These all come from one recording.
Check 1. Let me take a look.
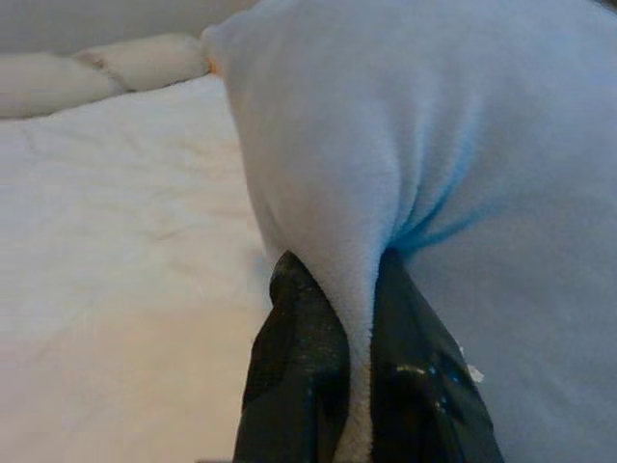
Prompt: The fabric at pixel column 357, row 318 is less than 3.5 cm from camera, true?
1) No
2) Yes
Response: 1

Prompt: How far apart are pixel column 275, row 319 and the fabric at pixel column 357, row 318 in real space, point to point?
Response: 1.4 cm

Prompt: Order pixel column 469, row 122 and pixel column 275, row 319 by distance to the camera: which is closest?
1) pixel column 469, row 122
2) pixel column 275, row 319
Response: 2

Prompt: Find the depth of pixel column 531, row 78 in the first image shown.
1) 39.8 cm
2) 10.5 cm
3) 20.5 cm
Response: 2

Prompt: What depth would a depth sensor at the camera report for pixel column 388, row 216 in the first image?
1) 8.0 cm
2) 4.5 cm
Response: 1

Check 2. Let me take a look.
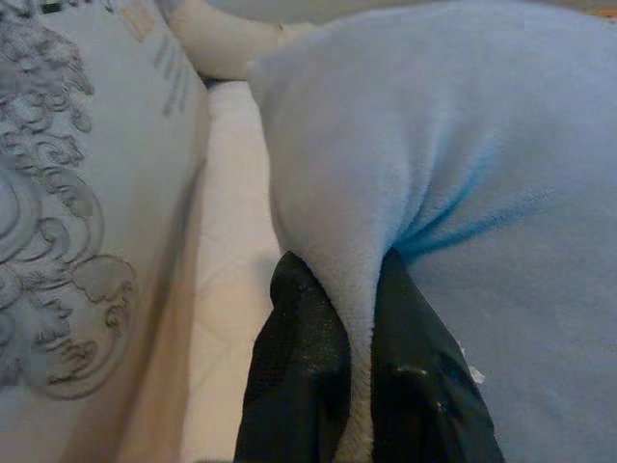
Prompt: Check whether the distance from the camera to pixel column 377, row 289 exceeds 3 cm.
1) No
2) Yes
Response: 2

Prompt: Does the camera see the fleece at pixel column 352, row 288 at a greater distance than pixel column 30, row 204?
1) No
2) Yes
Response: 1

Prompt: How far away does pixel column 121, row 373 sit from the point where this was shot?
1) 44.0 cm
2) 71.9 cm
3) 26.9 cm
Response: 3

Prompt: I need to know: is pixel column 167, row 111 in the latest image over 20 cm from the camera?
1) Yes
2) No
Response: 1

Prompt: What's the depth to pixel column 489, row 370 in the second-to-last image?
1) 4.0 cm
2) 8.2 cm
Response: 2

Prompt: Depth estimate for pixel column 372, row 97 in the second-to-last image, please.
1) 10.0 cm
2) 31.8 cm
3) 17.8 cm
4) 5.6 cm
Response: 1

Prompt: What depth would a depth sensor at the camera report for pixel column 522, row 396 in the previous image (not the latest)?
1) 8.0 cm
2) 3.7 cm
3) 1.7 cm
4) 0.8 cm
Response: 1

